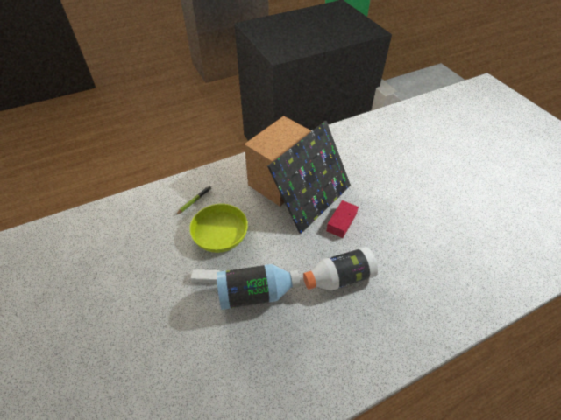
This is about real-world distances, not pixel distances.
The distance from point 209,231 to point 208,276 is 107mm.
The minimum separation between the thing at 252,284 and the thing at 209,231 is 58mm.
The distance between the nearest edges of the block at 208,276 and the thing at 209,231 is 38mm.
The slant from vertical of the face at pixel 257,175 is 0°.
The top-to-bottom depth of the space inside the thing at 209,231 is 18mm.
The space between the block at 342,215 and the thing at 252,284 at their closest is 129mm.
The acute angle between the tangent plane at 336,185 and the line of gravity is 32°.
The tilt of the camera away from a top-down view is 39°.
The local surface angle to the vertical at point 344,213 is 89°.
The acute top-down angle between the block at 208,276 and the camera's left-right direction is 2°.
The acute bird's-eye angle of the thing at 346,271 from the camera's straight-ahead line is 71°.
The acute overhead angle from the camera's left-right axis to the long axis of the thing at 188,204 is 52°.
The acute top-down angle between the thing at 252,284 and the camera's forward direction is 80°.
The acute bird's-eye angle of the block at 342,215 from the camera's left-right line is 61°.
